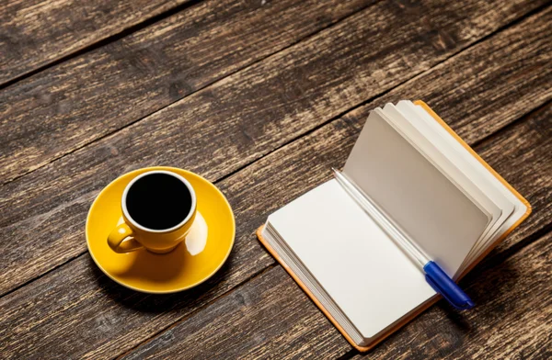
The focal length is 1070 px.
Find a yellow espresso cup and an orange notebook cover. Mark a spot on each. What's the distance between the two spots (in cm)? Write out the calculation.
Yellow espresso cup: pixel (155, 213), depth ≈ 76.8 cm
Orange notebook cover: pixel (435, 297), depth ≈ 81.6 cm
Offset in the image plane ≈ 21.9 cm
Depth offset = 81.6 - 76.8 = 4.8 cm
Straight-line distance = √(offset in the image plane² + depth offset²) = √(21.9² + 4.8²) = 22.4 cm
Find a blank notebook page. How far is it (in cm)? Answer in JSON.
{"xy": [351, 258], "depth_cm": 81.3}
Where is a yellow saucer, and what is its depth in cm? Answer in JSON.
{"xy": [176, 262], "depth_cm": 79.7}
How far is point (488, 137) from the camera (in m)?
0.905
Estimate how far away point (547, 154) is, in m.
0.901
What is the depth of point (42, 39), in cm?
91.6
